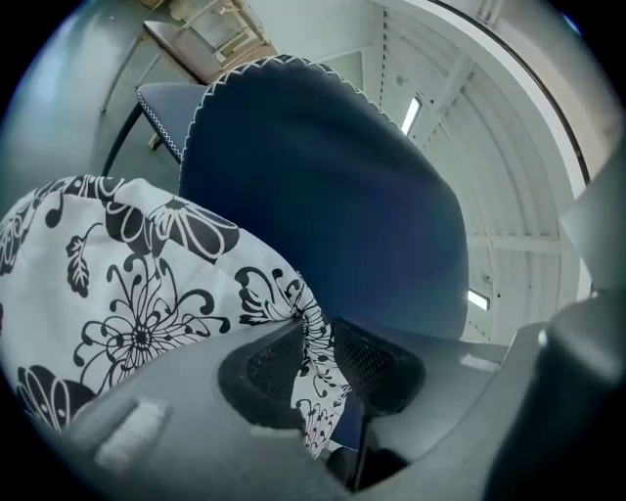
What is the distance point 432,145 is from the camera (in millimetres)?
1850

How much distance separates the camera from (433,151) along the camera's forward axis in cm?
190.3

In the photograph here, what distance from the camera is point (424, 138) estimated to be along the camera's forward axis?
192.8 cm
